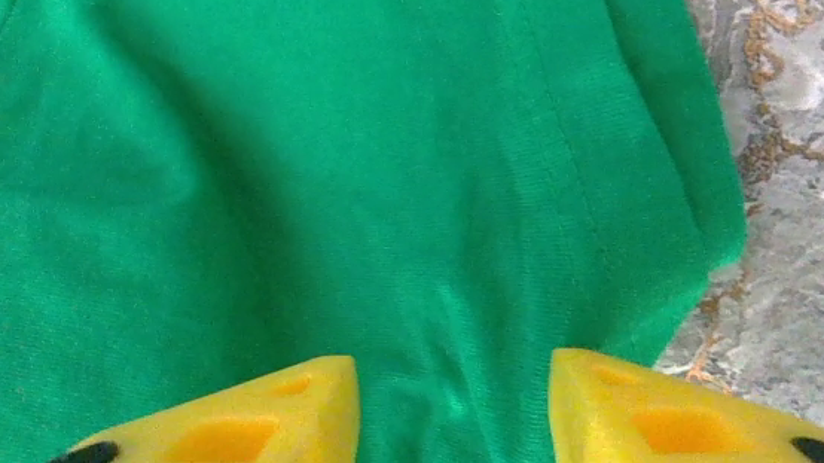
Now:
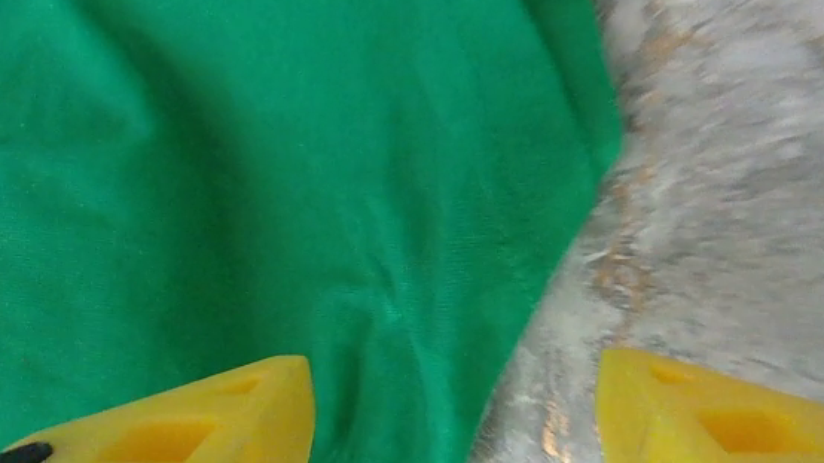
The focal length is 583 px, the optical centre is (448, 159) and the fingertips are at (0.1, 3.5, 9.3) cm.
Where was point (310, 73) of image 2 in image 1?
[365, 134]
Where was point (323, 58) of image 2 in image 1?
[382, 119]
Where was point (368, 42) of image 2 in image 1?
[435, 107]
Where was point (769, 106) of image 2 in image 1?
out of view
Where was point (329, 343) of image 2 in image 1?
[385, 433]
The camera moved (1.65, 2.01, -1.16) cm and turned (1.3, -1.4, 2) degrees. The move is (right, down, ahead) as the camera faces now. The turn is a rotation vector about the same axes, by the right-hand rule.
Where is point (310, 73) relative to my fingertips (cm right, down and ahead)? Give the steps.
Match in image 1: (365, 134)
Lens distortion: small
Without the rotation = (365, 134) rotated by (-1.3, 1.4, -2) degrees = (379, 150)
Disparity in y = 150 − 73 = 77 px
Pixels from centre = 150 − 159 = -9 px
Depth = (focal length × move down − pixels from centre × move ahead) ÷ disparity = (583 × 2.01 − (-9) × (-1.16)) ÷ 77 = (1171.83 − 10.44) ÷ 77 = 1161.39 ÷ 77 = 15.1 cm
Right of the camera = (x − centre x) × depth ÷ focal length = (310 − 448) × 15.1 ÷ 583 = -3.6 cm
Down from the camera = (y − centre y) × depth ÷ focal length = (73 − 159) × 15.1 ÷ 583 = -2.2 cm
Offset = (right, down, depth) − fingertips = (-3.6, -2.2, 15.1) − (0.1, 3.5, 9.3) = (-3.7, -5.7, 5.8) cm
Between the fingers? no
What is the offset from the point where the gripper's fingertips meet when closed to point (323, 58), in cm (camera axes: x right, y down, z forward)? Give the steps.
Match in image 1: (382, 119)
Lens distortion: small
Without the rotation = (382, 119) rotated by (-1.3, 1.4, -2) degrees = (395, 134)
Disparity in y = 134 − 58 = 76 px
Pixels from centre = 134 − 159 = -25 px
Depth = (focal length × move down − pixels from centre × move ahead) ÷ disparity = (583 × 2.01 − (-25) × (-1.16)) ÷ 76 = (1171.83 − 29) ÷ 76 = 1142.83 ÷ 76 = 15.0 cm
Right of the camera = (x − centre x) × depth ÷ focal length = (323 − 448) × 15.0 ÷ 583 = -3.2 cm
Down from the camera = (y − centre y) × depth ÷ focal length = (58 − 159) × 15.0 ÷ 583 = -2.6 cm
Offset = (right, down, depth) − fingertips = (-3.2, -2.6, 15.0) − (0.1, 3.5, 9.3) = (-3.3, -6.1, 5.7) cm
Between the fingers? no
